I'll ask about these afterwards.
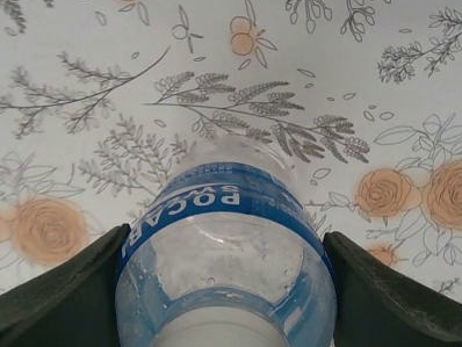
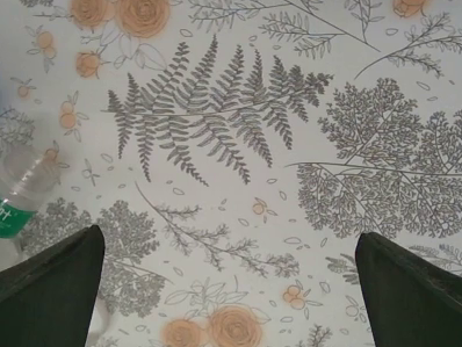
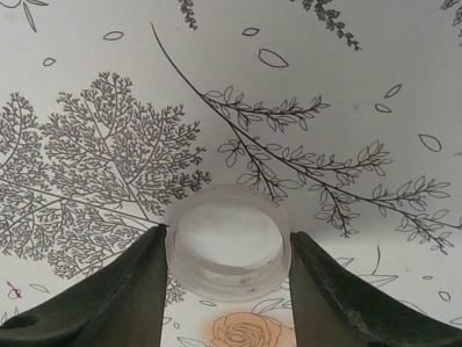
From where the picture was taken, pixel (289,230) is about one hundred fifty-two millimetres away.
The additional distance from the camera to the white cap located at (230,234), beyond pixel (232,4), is thirty-seven millimetres.
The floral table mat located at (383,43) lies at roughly one hundred eighteen millimetres from the camera.
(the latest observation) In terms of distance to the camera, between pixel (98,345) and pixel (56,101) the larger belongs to pixel (56,101).
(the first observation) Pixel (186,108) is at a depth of two hundred twenty-three millimetres.
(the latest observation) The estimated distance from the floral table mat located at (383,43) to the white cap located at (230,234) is seventy-seven millimetres.
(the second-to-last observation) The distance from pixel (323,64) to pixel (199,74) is eighty-three millimetres.
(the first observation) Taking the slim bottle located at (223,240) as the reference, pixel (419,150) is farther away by one hundred twenty millimetres.
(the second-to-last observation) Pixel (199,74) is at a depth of three hundred thirteen millimetres.
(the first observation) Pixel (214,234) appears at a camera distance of one hundred eleven millimetres.
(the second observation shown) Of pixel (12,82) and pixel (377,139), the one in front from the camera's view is pixel (377,139).
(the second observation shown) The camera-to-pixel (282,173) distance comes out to three hundred eight millimetres.
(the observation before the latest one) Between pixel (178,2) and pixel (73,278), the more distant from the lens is pixel (178,2).
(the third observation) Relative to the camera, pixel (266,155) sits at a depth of one hundred thirty-eight millimetres.
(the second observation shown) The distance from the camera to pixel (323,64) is two hundred ninety-four millimetres.
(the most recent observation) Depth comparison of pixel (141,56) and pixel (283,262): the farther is pixel (283,262).
